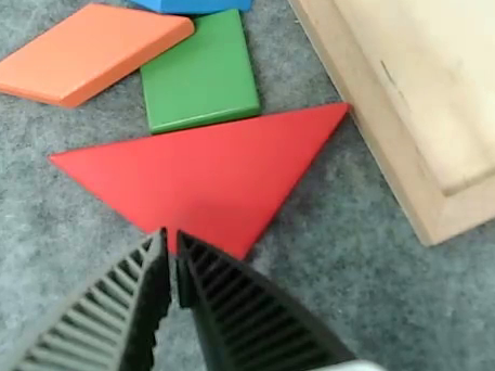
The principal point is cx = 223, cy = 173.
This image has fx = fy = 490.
Prompt: What is the camera-relative position of the green square, in cm, with the axes x right, y down, z forward?
Response: (-0.8, -3.0, 16.0)

Prompt: Where in 3D space is the red triangle, relative to the camera? Use the camera axes x right, y down, z forward and give the answer in cm.
Response: (-0.2, 0.2, 15.0)

